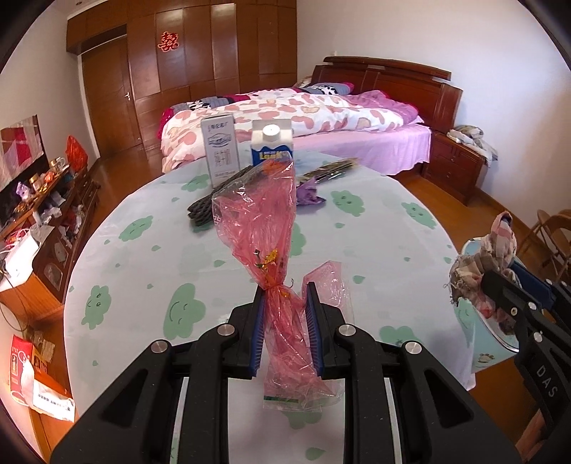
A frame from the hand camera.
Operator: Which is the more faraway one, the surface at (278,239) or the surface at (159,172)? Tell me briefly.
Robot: The surface at (159,172) is the farther one.
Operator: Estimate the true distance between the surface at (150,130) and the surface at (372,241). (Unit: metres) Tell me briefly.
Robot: Approximately 3.40 m.
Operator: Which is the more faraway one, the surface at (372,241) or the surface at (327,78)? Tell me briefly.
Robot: The surface at (327,78) is further away.
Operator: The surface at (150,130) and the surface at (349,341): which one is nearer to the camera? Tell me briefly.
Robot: Looks like the surface at (349,341).
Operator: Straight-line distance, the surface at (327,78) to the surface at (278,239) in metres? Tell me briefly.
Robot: About 3.08 m apart.
